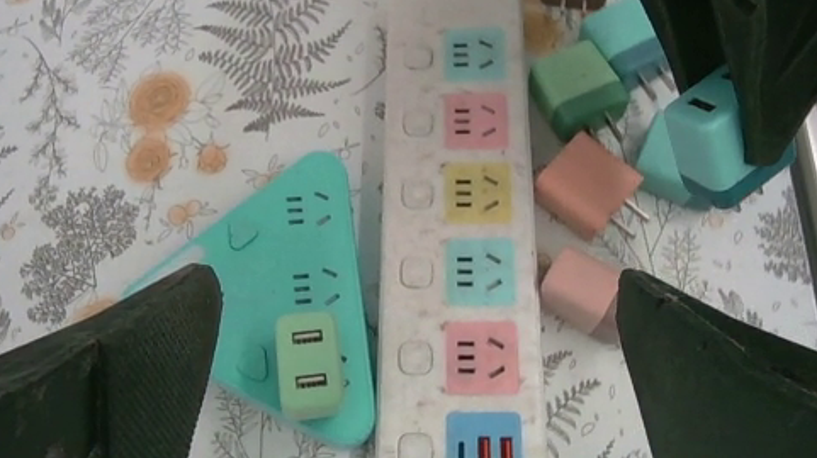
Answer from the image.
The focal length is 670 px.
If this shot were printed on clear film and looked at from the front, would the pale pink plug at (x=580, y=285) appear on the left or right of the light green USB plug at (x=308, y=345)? right
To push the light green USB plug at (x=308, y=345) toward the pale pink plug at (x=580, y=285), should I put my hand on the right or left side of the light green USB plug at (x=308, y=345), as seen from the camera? left
